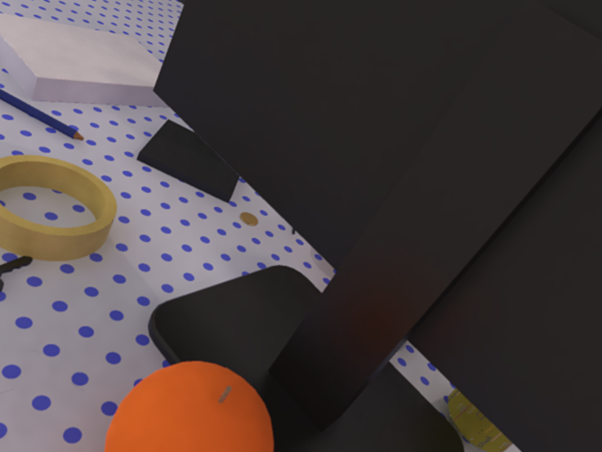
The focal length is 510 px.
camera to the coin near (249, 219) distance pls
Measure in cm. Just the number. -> 51.4
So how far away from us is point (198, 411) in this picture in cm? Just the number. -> 22.9
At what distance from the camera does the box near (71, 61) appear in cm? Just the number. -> 54.1
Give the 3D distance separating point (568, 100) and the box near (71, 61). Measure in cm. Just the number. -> 49.2
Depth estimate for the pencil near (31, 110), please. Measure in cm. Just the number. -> 47.2
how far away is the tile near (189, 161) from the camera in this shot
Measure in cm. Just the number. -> 53.2
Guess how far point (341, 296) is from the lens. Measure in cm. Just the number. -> 31.0
